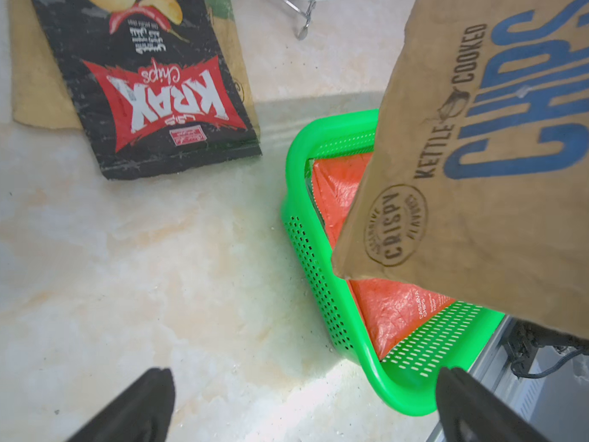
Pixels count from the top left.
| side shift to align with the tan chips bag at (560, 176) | right: 8.9 cm |
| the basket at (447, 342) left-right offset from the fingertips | right: 16.0 cm |
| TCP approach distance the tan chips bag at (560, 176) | 2.9 cm |
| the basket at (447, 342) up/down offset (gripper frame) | down: 16.4 cm |
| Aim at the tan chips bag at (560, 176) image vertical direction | up |
